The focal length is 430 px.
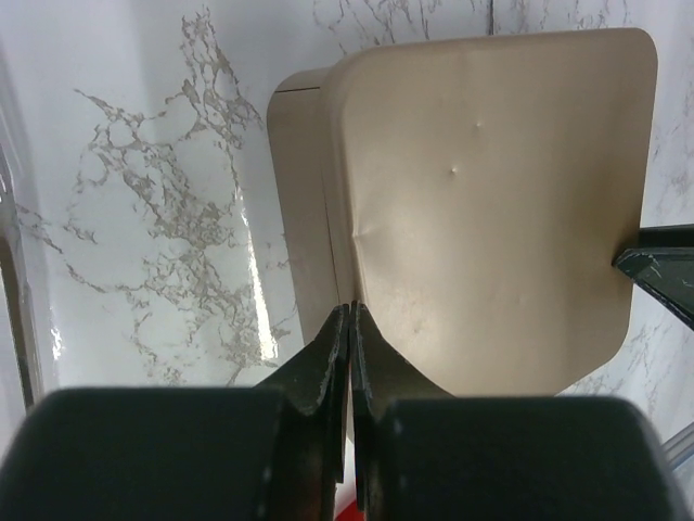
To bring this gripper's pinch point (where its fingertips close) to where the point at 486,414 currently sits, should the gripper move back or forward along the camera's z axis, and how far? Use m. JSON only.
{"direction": "back", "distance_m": 0.116}

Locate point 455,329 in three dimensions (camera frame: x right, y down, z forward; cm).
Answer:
(4.3, 2.8, 17.9)

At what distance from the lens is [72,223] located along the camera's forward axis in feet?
0.528

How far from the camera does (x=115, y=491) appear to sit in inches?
1.16

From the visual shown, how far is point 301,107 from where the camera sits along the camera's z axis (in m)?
0.156

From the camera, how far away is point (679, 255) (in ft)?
0.702

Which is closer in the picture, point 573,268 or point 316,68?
point 316,68

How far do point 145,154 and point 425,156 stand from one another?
10.9 centimetres

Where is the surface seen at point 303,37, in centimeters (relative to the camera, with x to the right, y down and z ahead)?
(-2.2, -9.7, 18.3)

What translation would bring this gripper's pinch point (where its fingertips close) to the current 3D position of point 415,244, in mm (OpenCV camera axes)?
(25, -25, 9)

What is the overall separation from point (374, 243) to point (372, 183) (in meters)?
0.021

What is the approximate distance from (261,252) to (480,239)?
100mm

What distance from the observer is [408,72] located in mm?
142

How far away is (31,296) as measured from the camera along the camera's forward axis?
16.1 centimetres

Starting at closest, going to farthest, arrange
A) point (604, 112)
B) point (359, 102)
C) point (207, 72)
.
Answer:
1. point (359, 102)
2. point (207, 72)
3. point (604, 112)

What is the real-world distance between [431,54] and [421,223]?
0.058 meters

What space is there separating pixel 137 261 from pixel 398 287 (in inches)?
4.29

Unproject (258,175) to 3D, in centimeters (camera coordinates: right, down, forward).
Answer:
(-4.3, -3.9, 19.1)

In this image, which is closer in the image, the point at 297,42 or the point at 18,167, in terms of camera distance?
the point at 18,167

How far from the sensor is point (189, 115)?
170 millimetres

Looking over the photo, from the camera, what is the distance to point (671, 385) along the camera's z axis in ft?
1.732

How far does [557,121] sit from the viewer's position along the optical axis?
18.0 centimetres

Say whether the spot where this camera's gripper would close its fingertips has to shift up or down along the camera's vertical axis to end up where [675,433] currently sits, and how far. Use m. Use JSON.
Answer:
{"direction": "down", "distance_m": 0.222}

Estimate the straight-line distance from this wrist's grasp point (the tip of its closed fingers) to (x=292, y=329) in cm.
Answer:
8.3

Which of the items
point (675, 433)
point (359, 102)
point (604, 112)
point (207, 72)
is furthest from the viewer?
point (675, 433)

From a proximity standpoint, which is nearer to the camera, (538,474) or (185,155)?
(538,474)

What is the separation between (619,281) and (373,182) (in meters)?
0.173
